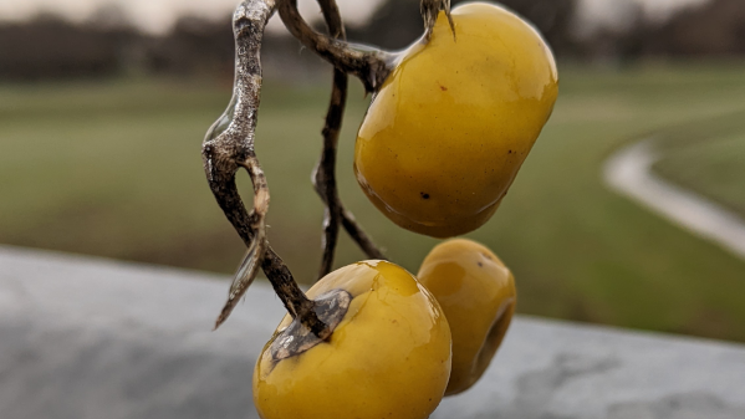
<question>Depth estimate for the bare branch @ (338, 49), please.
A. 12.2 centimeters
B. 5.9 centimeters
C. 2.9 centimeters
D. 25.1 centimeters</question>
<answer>B.</answer>
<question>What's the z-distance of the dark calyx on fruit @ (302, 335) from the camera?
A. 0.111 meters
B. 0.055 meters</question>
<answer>B.</answer>
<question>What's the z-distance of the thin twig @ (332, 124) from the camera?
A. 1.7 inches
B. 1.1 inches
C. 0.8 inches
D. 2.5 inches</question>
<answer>D.</answer>
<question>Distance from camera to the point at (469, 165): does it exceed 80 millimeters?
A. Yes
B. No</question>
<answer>B.</answer>
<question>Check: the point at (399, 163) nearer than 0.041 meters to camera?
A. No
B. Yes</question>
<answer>A.</answer>
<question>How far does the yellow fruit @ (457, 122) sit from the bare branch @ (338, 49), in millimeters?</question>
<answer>9 millimeters</answer>
